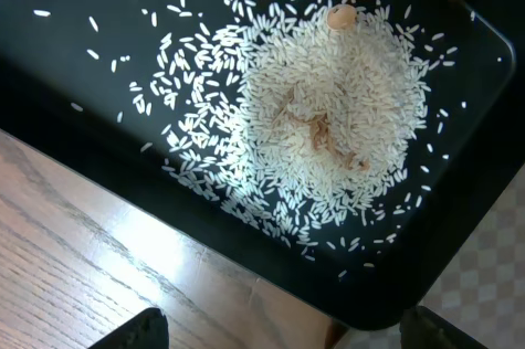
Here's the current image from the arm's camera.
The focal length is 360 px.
Query: Along the gripper's own up/down axis, how far is the black tray located at x=16, y=88 from the gripper's pointing line? Use a full sentence.
Result: Measured in the wrist cam image, the black tray located at x=16, y=88's vertical distance from the end effector's aim line is 1.7 inches up.
Query: Along the approach vector, what's the offset from the TCP to the black tray located at x=16, y=88? Use a full sentence.
Result: Only counting the approach direction, the black tray located at x=16, y=88 is forward of the fingertip plane by 4.5 inches.
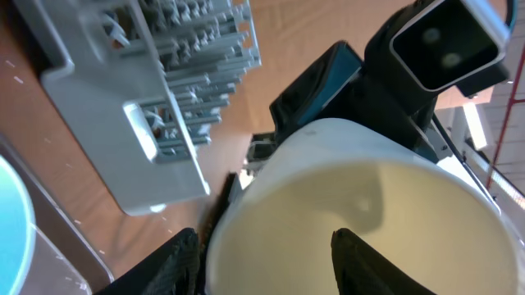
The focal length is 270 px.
Query: Along the approach vector, what's the offset from the TCP to the light blue bowl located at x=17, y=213? Use a full sentence.
Result: Only counting the approach direction, the light blue bowl is forward of the fingertip plane by 1.7 inches.
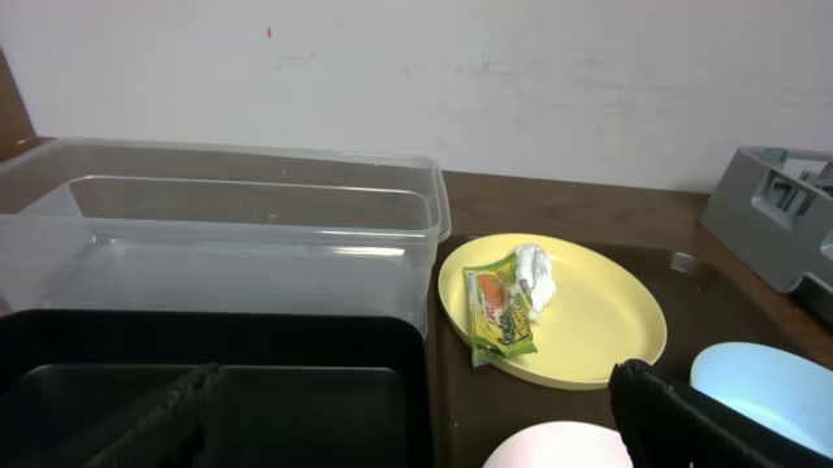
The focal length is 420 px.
Query: Along the approach vector, what's the offset from the TCP to the white tissue? Use a full sentence.
Result: Only counting the approach direction, the white tissue is forward of the fingertip plane by 9.6 inches.
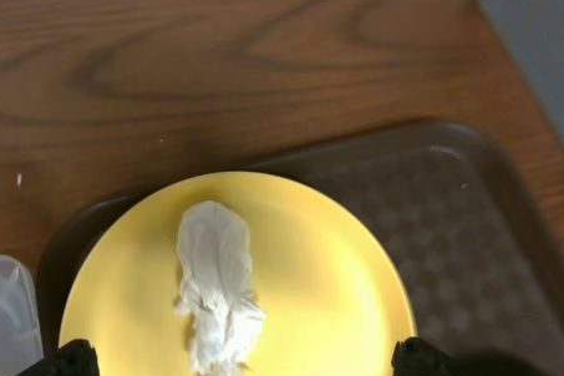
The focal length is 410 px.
Query: Along the approach vector, what's the offset from the TCP to the white tissue? Use a full sentence.
Result: Only counting the approach direction, the white tissue is forward of the fingertip plane by 4.0 inches.
